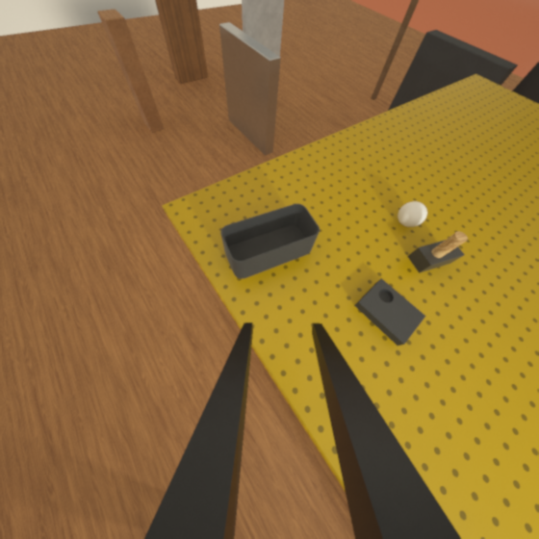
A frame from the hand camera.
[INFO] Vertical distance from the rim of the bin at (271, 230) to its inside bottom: 5.0 cm
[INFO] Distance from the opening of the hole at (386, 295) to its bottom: 0.8 cm
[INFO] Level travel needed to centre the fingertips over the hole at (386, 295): 18.2 cm
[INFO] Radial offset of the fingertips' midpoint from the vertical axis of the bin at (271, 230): 15.4 cm
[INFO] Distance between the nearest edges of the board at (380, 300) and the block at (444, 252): 6.9 cm
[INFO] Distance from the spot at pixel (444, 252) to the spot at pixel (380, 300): 12.3 cm
